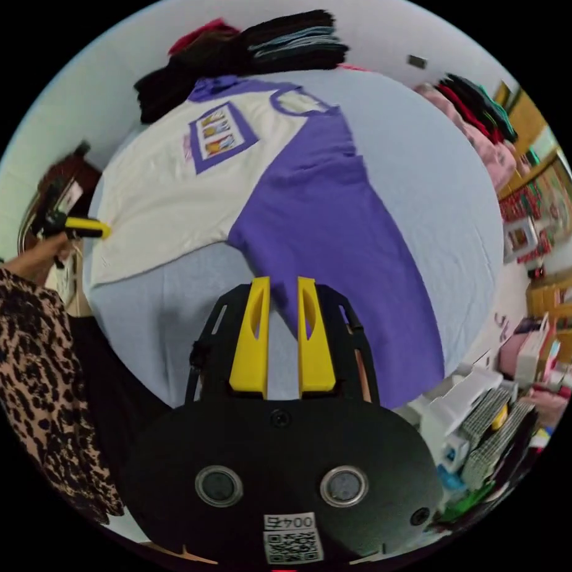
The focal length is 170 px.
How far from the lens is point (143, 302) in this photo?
0.316 meters

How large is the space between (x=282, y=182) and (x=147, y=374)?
524 millimetres

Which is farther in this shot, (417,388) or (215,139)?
(215,139)

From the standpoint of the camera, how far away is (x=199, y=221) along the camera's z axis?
0.327 m

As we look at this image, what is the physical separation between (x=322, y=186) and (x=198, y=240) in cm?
27.6

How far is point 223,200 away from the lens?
328mm

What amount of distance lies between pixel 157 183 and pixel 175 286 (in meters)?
0.316

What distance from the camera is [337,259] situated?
286mm

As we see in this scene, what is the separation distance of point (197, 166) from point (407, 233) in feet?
1.701

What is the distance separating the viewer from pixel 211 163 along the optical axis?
0.347 meters

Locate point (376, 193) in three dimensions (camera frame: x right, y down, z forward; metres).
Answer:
(0.187, -0.191, 0.299)

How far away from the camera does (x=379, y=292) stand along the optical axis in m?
0.269

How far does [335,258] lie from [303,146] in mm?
289

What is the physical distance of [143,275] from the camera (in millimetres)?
326

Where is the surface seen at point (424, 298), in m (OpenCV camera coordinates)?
(0.266, 0.023, 0.267)

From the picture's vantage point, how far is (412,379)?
0.242m

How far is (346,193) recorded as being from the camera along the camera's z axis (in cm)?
30.4

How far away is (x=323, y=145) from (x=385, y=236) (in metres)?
0.259

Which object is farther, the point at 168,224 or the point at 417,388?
the point at 168,224

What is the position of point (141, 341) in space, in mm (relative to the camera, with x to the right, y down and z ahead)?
(-334, 127, 303)
